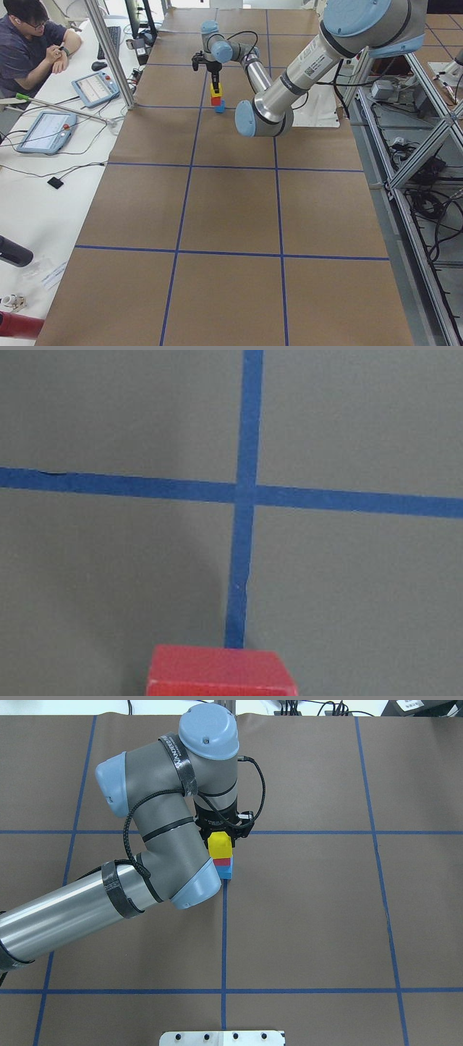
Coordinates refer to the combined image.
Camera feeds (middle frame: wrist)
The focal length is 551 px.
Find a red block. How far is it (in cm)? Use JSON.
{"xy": [220, 678], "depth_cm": 20.1}
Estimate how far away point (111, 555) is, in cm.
27.5
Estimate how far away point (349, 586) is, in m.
0.278
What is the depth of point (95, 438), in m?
0.271
